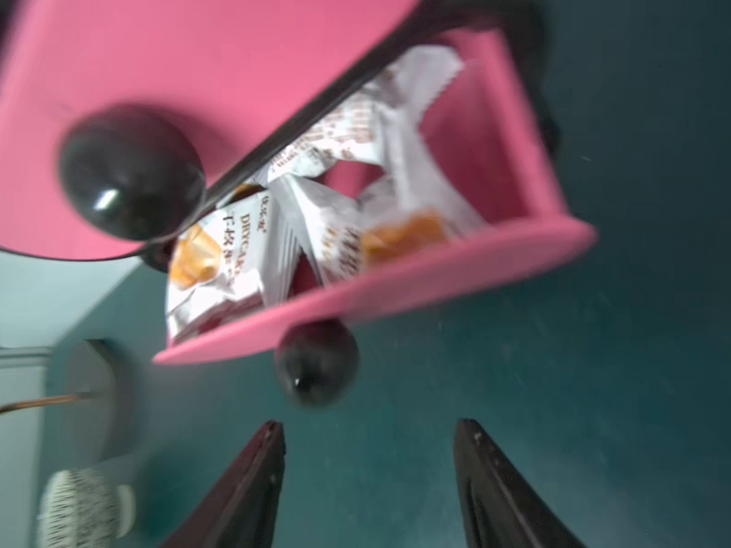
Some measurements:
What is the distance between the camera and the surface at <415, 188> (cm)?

about 10 cm

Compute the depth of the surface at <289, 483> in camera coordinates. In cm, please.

about 24 cm

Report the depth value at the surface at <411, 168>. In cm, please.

about 10 cm

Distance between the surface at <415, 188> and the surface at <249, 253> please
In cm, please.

about 7 cm

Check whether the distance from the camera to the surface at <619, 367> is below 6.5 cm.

no

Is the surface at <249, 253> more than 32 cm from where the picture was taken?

no

